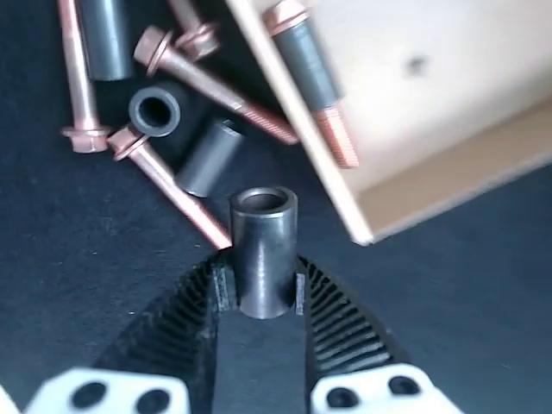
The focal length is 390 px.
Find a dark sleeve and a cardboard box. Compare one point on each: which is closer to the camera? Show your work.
Dark sleeve: at (263, 246), depth ≈ 11.3 cm
Cardboard box: at (379, 121), depth ≈ 17.9 cm
Compare the depths: 11.3 < 17.9
Closer: dark sleeve
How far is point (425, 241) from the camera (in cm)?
21.2
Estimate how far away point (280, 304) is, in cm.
12.4
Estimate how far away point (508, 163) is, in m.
0.169
